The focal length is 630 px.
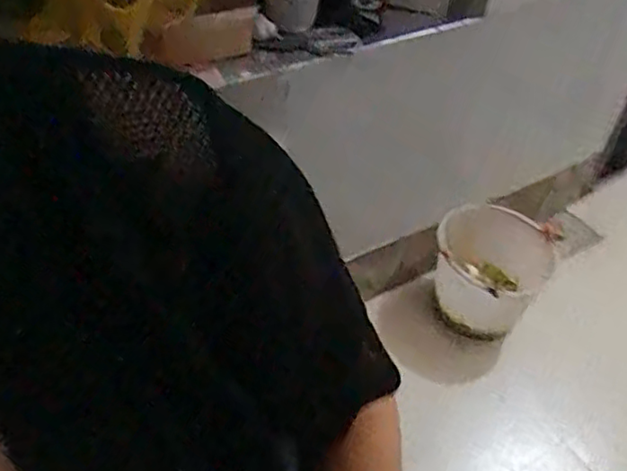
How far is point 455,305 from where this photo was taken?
1.640 meters

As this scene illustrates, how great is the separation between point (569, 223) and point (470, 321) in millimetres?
573

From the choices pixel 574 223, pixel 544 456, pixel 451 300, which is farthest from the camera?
pixel 574 223

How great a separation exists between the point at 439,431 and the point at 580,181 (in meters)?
0.880

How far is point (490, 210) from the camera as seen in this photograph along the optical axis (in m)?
1.699

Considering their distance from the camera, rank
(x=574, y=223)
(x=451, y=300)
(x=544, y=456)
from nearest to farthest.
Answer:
1. (x=544, y=456)
2. (x=451, y=300)
3. (x=574, y=223)

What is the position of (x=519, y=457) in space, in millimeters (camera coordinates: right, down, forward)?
(481, 516, 1467)

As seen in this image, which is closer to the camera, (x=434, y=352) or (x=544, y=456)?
(x=544, y=456)

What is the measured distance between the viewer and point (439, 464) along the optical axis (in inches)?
58.97

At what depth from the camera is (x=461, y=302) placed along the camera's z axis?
63.71 inches

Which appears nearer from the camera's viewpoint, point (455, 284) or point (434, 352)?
point (455, 284)

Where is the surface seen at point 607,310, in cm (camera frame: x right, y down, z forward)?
(91.0, 23.2, 194.5)

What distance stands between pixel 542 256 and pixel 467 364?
356 millimetres

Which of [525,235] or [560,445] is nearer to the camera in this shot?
[560,445]

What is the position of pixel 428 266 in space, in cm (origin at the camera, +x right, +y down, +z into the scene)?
(30.1, 8.1, 165.2)

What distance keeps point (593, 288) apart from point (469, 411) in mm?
667

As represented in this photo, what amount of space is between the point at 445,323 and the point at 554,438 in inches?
15.26

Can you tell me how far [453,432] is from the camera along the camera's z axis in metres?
1.559

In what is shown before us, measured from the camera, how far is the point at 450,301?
5.399 feet

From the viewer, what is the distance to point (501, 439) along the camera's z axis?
4.943 ft

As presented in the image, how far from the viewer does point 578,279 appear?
1.989 meters

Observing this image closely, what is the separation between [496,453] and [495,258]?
20.50 inches

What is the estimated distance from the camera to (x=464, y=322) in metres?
1.652
